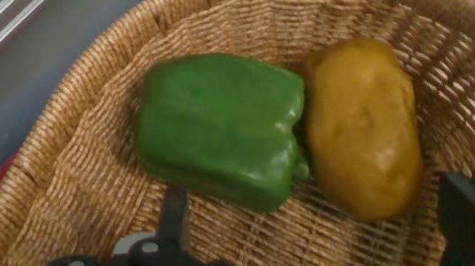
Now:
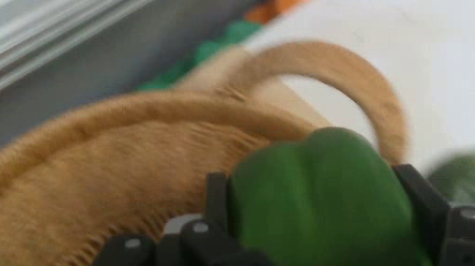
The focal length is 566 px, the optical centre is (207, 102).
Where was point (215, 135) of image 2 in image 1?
[300, 2]
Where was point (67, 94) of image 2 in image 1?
[99, 5]
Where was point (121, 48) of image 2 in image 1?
out of view
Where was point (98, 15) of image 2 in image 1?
out of view
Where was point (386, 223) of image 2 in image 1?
out of view
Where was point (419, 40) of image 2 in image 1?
out of view
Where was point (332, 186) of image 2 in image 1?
out of view
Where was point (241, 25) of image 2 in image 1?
out of view
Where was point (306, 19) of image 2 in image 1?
out of view
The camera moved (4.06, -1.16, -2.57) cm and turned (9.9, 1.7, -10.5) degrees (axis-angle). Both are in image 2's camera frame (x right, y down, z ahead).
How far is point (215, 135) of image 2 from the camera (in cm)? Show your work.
Match in image 1: (300, 2)
Lens distortion: small
Corrected for the turn = (300, 2) rotated by (-9.9, -1.7, 10.5) degrees = (289, 117)
Parallax in x = 289 - 215 = 74 px
Pixels from centre = 289 - 207 = 82 px
Depth = (focal length × move right - pixels from centre × move ahead) / parallax = (566 × 4.06 - 82 × (-2.57)) / 74 = (2297.96 - (-210.74)) / 74 = 2508.7 / 74 = 33.9 cm
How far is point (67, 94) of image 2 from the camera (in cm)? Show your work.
Match in image 1: (99, 5)
Lens distortion: small
Corrected for the turn = (99, 5) rotated by (-9.9, -1.7, 10.5) degrees = (94, 84)
Parallax in x = 94 - 67 = 27 px
Pixels from centre = 94 - 207 = -113 px
Depth = (focal length × move right - pixels from centre × move ahead) / parallax = (566 × 4.06 - (-113) × (-2.57)) / 27 = (2297.96 - 290.41) / 27 = 2007.55 / 27 = 74.4 cm
